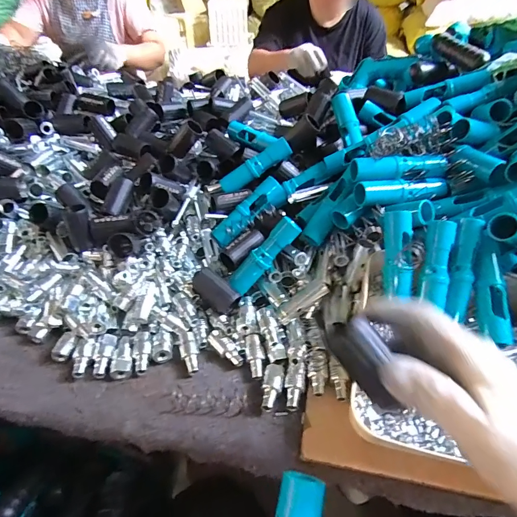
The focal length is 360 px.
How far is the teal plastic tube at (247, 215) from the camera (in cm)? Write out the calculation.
Opposite edges: (212, 237), (284, 185)
Real size ~ 12.9 cm
Apparent size = sqrt((284 - 212)**2 + (237 - 185)**2) = 89 px
Depth = focal length * real size / apparent size = 360 * 12.9 / 89 = 52.2 cm
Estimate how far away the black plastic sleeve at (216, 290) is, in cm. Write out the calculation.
Opposite edges: (195, 274), (232, 307)
Real size ~ 6.5 cm
Apparent size = sqrt((232 - 195)**2 + (307 - 274)**2) = 50 px
Depth = focal length * real size / apparent size = 360 * 6.5 / 50 = 46.8 cm
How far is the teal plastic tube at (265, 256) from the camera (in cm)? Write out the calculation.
Opposite edges: (295, 223), (233, 289)
Real size ~ 11.9 cm
Apparent size = sqrt((295 - 233)**2 + (289 - 223)**2) = 91 px
Depth = focal length * real size / apparent size = 360 * 11.9 / 91 = 47.1 cm
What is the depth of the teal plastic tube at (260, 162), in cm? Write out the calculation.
Opposite edges: (221, 191), (289, 145)
Real size ~ 12.6 cm
Apparent size = sqrt((289 - 221)**2 + (191 - 145)**2) = 82 px
Depth = focal length * real size / apparent size = 360 * 12.6 / 82 = 55.3 cm
